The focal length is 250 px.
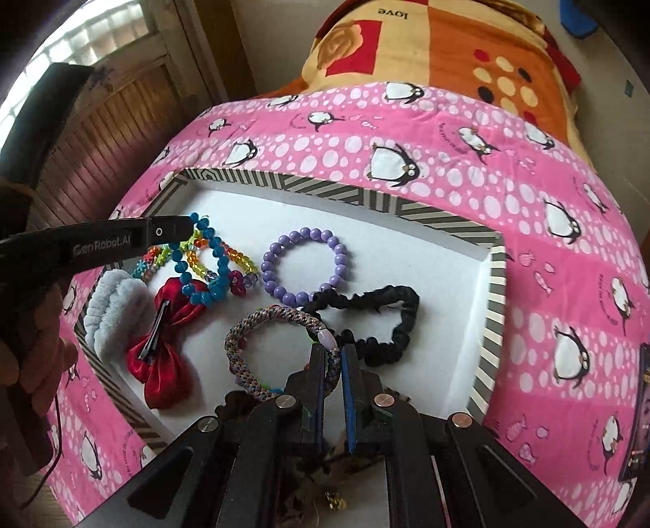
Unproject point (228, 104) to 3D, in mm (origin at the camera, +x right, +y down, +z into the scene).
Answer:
(-185, -346, 351)

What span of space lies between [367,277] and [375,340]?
0.051m

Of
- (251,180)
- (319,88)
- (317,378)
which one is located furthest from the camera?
(319,88)

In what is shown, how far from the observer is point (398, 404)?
7.5 cm

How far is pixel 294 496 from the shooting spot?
3.80 inches

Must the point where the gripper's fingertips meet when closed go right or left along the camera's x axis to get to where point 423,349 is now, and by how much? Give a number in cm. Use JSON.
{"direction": "right", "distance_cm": 6.1}

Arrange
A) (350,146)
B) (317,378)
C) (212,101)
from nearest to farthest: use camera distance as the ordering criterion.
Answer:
(317,378)
(350,146)
(212,101)

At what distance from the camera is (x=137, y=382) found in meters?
0.161

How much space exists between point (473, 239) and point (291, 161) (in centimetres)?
20.3

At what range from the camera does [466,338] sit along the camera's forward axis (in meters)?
0.148

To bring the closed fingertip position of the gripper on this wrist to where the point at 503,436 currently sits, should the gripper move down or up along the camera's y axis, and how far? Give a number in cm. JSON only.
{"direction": "down", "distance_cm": 6.2}

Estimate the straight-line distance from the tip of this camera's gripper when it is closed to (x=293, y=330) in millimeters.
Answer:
45

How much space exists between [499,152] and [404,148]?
0.118 m

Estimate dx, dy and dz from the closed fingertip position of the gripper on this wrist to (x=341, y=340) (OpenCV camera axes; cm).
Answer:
(0.7, -0.5, 2.0)

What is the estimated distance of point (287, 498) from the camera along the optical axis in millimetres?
96

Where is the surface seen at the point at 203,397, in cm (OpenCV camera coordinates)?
(-8.8, 7.8, 15.2)

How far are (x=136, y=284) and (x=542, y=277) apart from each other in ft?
1.165

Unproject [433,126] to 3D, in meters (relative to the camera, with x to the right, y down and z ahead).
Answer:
(0.122, -0.185, 0.226)

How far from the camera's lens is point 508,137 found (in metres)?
0.203

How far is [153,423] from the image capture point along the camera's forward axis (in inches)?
5.31

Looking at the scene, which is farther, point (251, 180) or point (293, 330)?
point (251, 180)

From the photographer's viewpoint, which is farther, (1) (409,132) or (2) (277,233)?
(1) (409,132)

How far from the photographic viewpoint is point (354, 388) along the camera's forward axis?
0.086 metres

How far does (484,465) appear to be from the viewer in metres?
0.050

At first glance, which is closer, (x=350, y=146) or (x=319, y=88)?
(x=350, y=146)

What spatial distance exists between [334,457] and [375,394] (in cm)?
5.7

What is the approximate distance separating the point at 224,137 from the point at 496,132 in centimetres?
37.3
